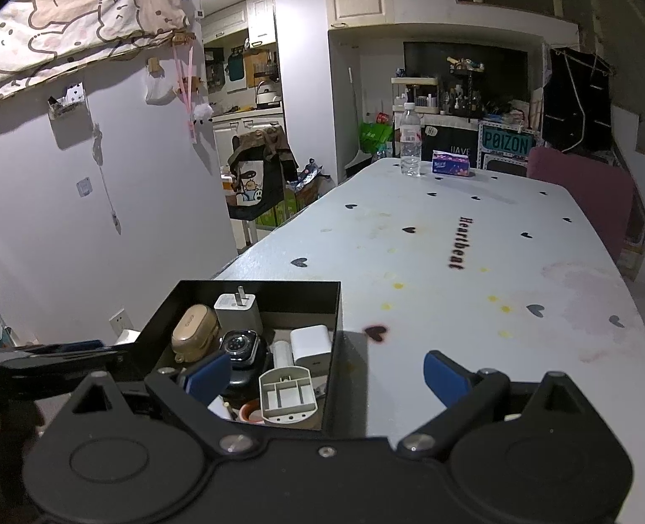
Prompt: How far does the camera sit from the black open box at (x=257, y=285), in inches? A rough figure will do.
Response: 13 in

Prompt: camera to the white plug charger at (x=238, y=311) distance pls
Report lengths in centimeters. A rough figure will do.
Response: 32 cm

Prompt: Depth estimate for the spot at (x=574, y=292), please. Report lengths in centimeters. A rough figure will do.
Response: 37 cm

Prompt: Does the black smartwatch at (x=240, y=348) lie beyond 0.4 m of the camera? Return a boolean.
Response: false

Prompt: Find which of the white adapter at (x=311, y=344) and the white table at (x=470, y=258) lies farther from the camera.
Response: the white table

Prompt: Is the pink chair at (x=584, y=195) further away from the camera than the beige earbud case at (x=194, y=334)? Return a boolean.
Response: true

